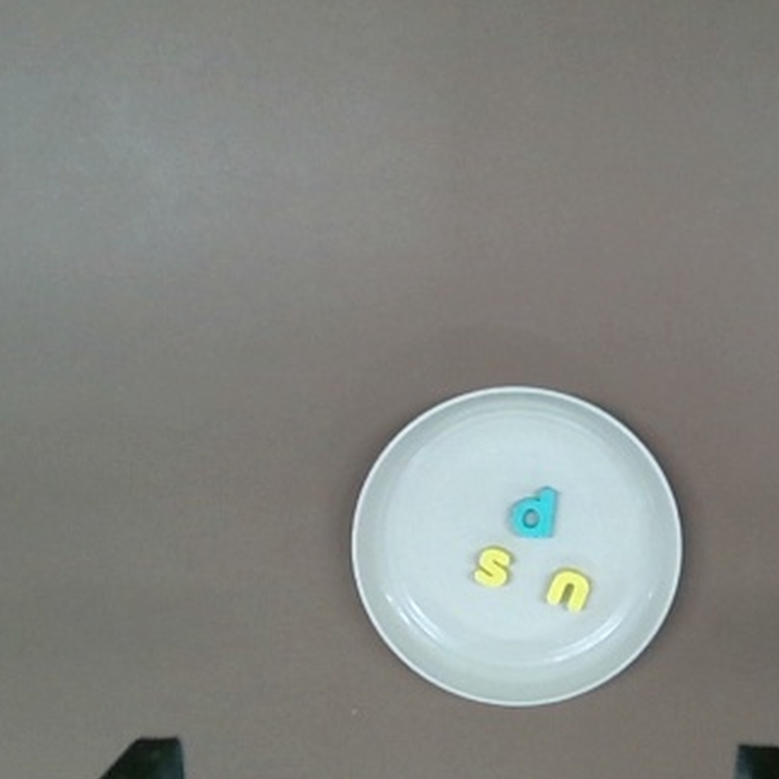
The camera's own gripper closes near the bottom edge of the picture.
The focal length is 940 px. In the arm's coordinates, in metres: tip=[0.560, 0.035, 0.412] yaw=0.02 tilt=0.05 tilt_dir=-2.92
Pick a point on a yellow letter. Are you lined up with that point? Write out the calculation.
Yellow letter: at (567, 584)
Spot straight below the gripper: (540, 439)
Error right in the picture ≈ 0.015 m
Error up in the picture ≈ -0.091 m
Picture right, in the arm's axes = (cos(yaw), sin(yaw)) = (cos(0.02), sin(0.02)) = (1.000, 0.020)
Picture up, in the arm's axes = (-sin(yaw), cos(yaw)) = (-0.020, 1.000)
Move = error right * picture right + error up * picture up = 0.015 * (1.000, 0.020) + (-0.091) * (-0.020, 1.000) = (0.017, -0.091) m
Target = tip + move = (0.560, 0.035) + (0.017, -0.091) = (0.577, -0.056) m
Length of the move = sqrt(0.017^2 + (-0.091)^2) = 0.093 m
Lined up (within 0.02 m)? 0.093 >= 0.02, so no
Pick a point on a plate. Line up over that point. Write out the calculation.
Plate: at (514, 529)
Spot straight below the gripper: (540, 439)
Error right in the picture ≈ -0.017 m
Error up in the picture ≈ -0.057 m
Picture right, in the arm's axes = (cos(yaw), sin(yaw)) = (cos(0.02), sin(0.02)) = (1.000, 0.020)
Picture up, in the arm's axes = (-sin(yaw), cos(yaw)) = (-0.020, 1.000)
Move = error right * picture right + error up * picture up = -0.017 * (1.000, 0.020) + (-0.057) * (-0.020, 1.000) = (-0.016, -0.057) m
Target = tip + move = (0.560, 0.035) + (-0.016, -0.057) = (0.544, -0.022) m
Length of the move = sqrt((-0.016)^2 + (-0.057)^2) = 0.059 m
Already lined up (within 0.02 m)? 0.059 >= 0.02, so no
